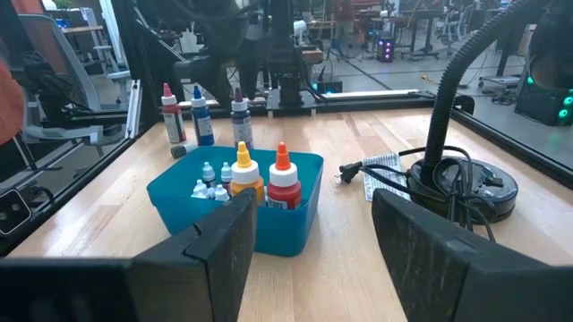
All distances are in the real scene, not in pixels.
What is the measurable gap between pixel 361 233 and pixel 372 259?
40 mm

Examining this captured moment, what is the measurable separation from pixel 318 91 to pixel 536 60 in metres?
0.480

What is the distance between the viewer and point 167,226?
323mm

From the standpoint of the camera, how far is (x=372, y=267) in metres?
0.288

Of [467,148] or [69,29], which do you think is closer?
[467,148]

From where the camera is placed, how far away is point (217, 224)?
7.5 cm

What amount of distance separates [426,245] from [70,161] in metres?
0.811

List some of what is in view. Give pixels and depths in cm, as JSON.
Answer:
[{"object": "orange-capped bottle", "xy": [242, 174], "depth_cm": 28.0}]

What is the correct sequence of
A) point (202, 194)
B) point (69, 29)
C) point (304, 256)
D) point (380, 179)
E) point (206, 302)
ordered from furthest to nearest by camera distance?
point (69, 29) → point (380, 179) → point (202, 194) → point (304, 256) → point (206, 302)

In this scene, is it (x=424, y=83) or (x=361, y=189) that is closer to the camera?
(x=361, y=189)

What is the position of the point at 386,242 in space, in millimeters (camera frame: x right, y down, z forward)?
(32, 26, 94)

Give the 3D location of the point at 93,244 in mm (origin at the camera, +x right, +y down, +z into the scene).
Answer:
(-228, 97, 337)

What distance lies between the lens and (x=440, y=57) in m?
4.024

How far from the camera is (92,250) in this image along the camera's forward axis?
32.8 cm

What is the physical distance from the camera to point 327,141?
1.900 ft

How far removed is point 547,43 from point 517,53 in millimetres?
5142

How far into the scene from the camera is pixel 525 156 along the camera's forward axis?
470 millimetres

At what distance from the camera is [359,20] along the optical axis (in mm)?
3847
